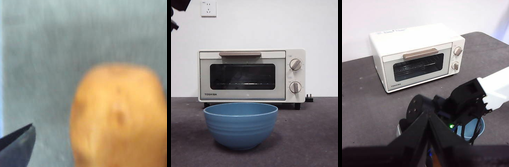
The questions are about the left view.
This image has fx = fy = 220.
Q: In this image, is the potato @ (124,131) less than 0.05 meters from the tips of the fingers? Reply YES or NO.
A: YES
